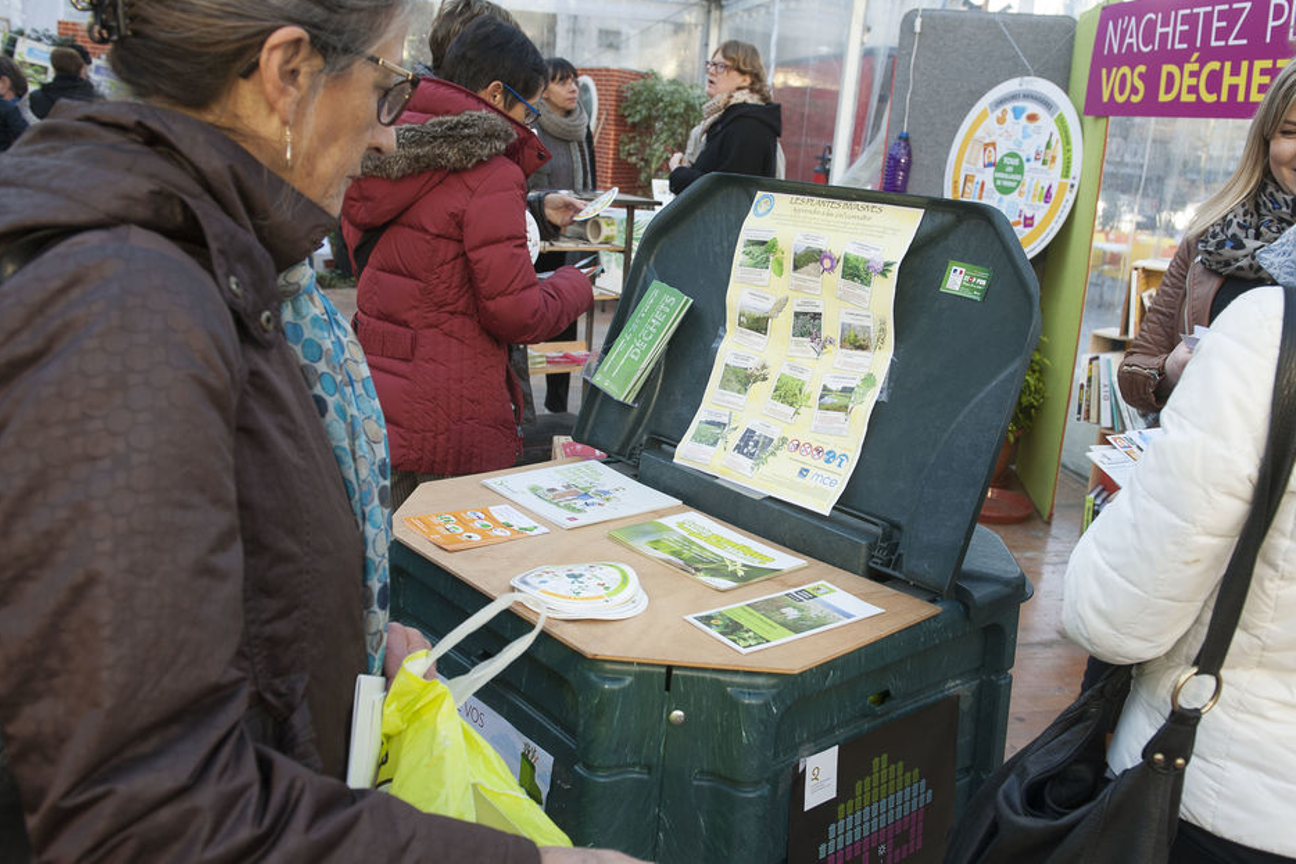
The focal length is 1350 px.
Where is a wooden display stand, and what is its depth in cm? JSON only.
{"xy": [658, 585], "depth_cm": 187.7}
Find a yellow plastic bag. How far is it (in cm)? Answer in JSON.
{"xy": [453, 744], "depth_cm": 128.9}
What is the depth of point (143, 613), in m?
0.985
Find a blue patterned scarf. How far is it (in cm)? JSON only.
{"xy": [348, 432], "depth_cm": 134.7}
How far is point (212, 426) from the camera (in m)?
1.033
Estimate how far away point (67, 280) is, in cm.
100.0
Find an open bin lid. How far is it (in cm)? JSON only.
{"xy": [909, 412], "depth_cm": 199.1}
